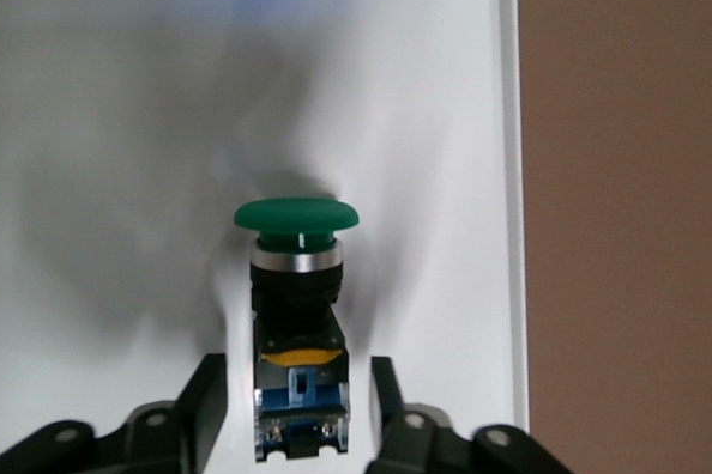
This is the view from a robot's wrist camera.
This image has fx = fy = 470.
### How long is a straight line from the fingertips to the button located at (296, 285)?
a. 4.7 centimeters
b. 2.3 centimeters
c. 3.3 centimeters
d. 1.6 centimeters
a

